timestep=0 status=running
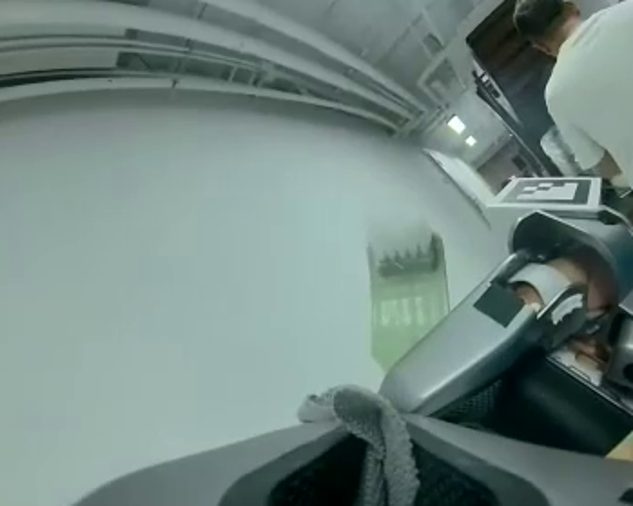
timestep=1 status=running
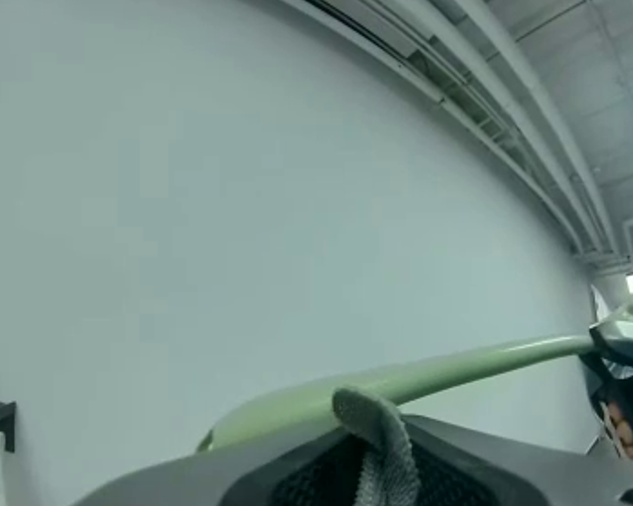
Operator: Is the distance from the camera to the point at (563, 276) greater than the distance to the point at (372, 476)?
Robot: yes
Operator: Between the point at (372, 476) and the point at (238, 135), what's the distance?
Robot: 744 millimeters
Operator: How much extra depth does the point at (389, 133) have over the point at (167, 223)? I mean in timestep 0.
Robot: 2009 millimeters
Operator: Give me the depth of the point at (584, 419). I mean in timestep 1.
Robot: 1352 millimeters
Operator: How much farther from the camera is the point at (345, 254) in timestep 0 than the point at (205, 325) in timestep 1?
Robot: 555 millimeters
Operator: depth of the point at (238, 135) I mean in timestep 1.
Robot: 679 millimeters
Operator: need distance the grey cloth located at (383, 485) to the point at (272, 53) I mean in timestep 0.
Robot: 1567 millimeters
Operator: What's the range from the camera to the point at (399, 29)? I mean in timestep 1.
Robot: 970 millimeters
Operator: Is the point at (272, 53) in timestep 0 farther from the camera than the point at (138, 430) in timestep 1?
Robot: yes
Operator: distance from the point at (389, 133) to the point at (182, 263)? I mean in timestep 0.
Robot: 2672 millimeters
